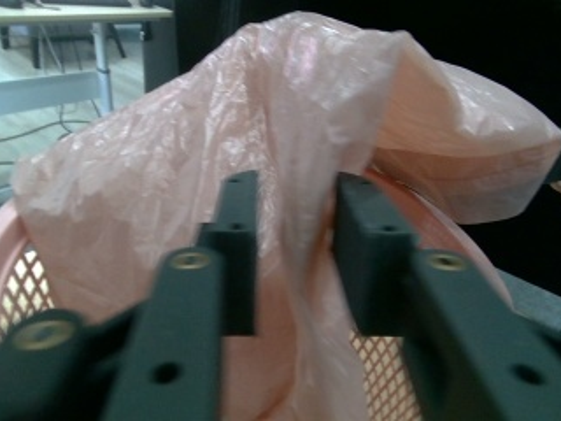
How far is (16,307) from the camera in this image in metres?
0.18

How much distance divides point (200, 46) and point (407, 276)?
5.745 feet

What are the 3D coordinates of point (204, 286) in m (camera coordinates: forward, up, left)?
(0.067, -0.013, 0.013)

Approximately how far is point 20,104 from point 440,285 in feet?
6.68

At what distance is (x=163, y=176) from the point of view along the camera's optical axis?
0.519 feet

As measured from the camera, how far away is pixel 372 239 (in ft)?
0.27

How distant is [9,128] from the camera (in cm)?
199.5

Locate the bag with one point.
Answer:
(286, 132)

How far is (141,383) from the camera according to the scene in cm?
4.9

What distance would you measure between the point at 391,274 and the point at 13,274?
0.19 m

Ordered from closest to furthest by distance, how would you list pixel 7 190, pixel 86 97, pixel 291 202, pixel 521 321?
pixel 521 321
pixel 291 202
pixel 7 190
pixel 86 97

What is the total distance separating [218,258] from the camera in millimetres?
75

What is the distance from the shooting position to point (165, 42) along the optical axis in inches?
69.94

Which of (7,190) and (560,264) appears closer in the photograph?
(560,264)

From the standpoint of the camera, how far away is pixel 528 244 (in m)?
1.19

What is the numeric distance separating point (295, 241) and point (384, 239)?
1.54 inches

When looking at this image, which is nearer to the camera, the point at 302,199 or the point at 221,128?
the point at 302,199

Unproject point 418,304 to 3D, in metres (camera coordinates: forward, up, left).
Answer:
(0.072, -0.018, -0.026)
